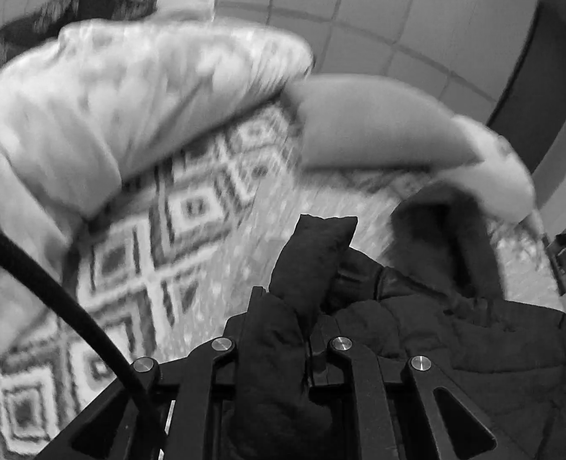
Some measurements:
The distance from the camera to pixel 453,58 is 111.8cm.
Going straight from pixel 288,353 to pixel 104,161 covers 29.7cm.
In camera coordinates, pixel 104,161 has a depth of 24.5cm.
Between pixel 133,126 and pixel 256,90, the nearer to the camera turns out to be pixel 133,126.
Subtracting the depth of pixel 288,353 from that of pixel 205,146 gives 38.9cm.
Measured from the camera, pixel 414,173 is 56.3cm away.
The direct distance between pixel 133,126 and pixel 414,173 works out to 59.2cm.
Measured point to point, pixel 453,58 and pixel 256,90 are 153.5cm apart.
